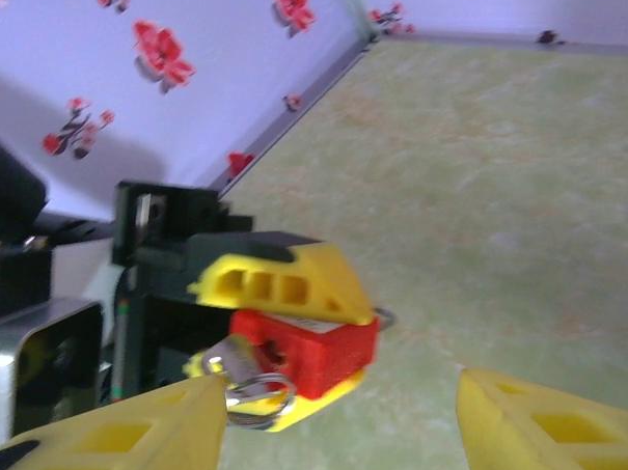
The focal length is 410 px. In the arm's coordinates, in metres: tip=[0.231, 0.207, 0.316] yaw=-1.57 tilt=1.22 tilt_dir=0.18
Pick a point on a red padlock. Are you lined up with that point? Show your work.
Red padlock: at (317, 354)
Where the gripper would land if lowered straight down: below the image
Error right in the image ≈ -0.019 m
Error up in the image ≈ 0.023 m
Image right, in the arm's axes = (cos(yaw), sin(yaw)) = (cos(-1.57), sin(-1.57)) = (0.001, -1.000)
Image up, in the arm's axes = (-sin(yaw), cos(yaw)) = (1.000, 0.001)
Move = error right · image right + error up · image up = -0.019 · (0.001, -1.000) + 0.023 · (1.000, 0.001) = (0.023, 0.019) m
Target = tip + move = (0.231, 0.207) + (0.023, 0.019) = (0.254, 0.226) m
Length of the move = √(0.023² + 0.019²) = 0.030 m
Lined up (within 0.02 m)? 0.030 ≥ 0.02, so no
